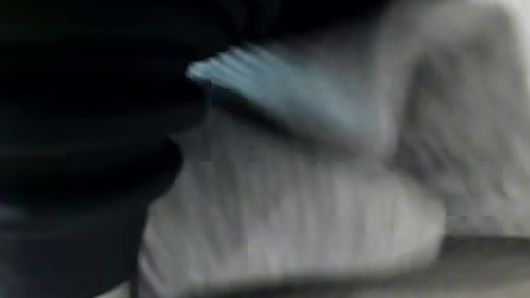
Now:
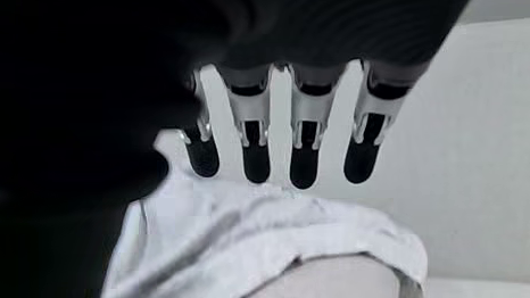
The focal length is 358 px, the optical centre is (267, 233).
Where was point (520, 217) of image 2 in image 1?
out of view
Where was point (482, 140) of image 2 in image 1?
out of view
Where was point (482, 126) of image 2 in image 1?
out of view
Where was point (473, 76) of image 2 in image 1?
out of view
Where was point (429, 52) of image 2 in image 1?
on the gripper
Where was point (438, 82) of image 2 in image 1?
out of view
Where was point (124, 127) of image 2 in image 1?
on the gripper
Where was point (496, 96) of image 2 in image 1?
out of view
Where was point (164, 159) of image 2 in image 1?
on the gripper
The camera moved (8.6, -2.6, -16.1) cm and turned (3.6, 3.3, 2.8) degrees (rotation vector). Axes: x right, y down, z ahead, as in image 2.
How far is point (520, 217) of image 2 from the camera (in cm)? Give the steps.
In image 1: out of view, so can't triangulate
Depth by eye ≈ 46.9 cm
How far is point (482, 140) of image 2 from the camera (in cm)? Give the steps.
In image 1: out of view, so can't triangulate
Depth by eye ≈ 44.7 cm
